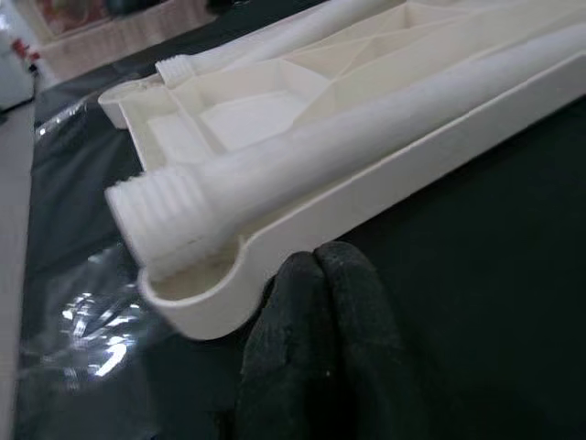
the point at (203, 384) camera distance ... 17.3 cm
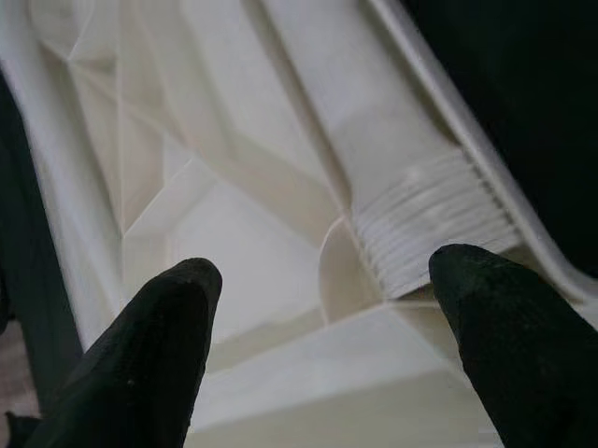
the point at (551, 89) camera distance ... 13.7 cm
